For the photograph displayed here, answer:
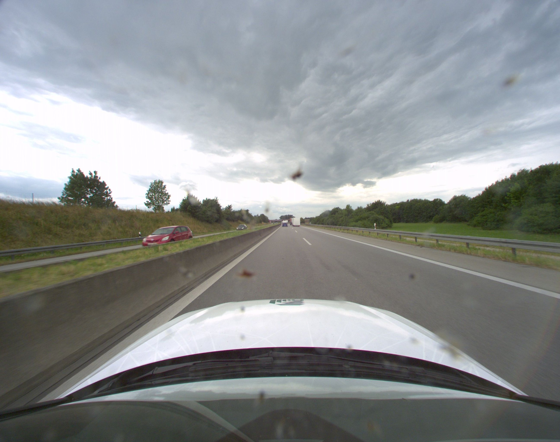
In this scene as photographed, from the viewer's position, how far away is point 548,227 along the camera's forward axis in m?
33.9

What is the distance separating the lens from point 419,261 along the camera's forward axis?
7.68 meters

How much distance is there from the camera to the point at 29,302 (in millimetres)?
2157

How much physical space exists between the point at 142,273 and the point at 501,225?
70.7 metres

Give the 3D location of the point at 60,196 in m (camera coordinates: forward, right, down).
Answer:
(29.26, -31.20, -3.24)

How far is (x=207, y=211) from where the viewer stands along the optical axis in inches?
2382

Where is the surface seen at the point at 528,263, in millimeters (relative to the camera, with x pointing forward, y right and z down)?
(6883, 8022, 1420)

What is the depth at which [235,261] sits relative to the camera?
8.27 metres

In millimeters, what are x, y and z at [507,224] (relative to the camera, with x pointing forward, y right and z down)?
(49075, 52283, 1068)

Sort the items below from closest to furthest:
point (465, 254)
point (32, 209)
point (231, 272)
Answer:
point (231, 272), point (465, 254), point (32, 209)

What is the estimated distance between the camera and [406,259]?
314 inches

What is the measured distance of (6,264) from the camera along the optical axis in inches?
451

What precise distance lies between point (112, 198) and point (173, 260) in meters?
37.1

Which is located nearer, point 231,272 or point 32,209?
point 231,272

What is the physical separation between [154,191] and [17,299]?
176 feet

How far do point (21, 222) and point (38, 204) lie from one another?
5.99 metres

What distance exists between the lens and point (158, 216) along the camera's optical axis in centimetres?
4109

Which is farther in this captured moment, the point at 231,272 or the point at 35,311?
the point at 231,272

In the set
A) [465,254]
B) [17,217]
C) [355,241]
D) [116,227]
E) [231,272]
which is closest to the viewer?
[231,272]

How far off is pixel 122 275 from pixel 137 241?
1107 inches

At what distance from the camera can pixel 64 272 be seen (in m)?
3.32

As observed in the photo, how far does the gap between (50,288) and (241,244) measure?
9.35m

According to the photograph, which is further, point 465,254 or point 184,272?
point 465,254
